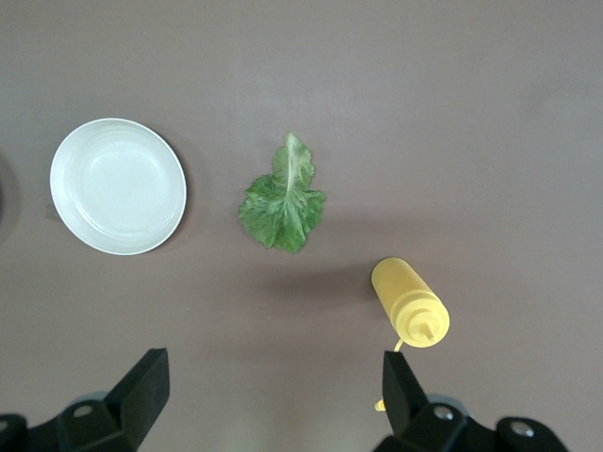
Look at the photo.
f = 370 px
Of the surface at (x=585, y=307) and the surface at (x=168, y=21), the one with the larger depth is the surface at (x=585, y=307).
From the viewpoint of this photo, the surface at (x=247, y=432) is 0.632 m away.
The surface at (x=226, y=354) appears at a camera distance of 0.603 m.
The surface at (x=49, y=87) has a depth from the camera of 0.523 m.
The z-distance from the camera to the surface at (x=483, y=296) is 0.579 m.
